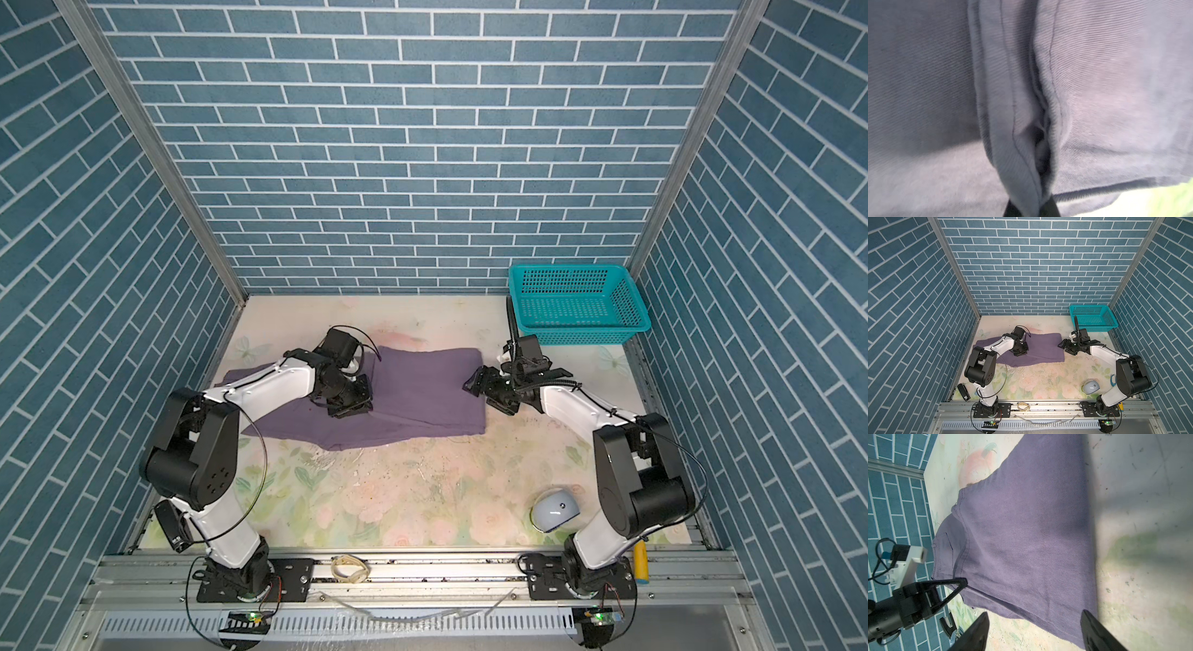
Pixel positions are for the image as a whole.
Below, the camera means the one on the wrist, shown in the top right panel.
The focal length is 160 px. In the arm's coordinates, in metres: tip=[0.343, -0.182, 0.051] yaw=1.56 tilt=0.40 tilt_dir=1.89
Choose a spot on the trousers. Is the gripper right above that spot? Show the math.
Trousers: at (1129, 58)
Where the gripper would land: (1016, 153)
Error right in the image ≈ 0.078 m
Error up in the image ≈ 0.061 m
Image right, in the arm's axes = (cos(yaw), sin(yaw)) = (cos(1.56), sin(1.56)) = (0.011, 1.000)
Image up, in the arm's axes = (-sin(yaw), cos(yaw)) = (-1.000, 0.011)
Move = error right × image right + error up × image up = 0.078 × (0.011, 1.000) + 0.061 × (-1.000, 0.011) = (-0.060, 0.079) m
Target = tip + move = (0.343, -0.182) + (-0.060, 0.079) = (0.283, -0.103) m
Distance to move = √((-0.060)² + 0.079²) = 0.099 m
Lined up (within 0.02 m)? 0.099 ≥ 0.02, so no
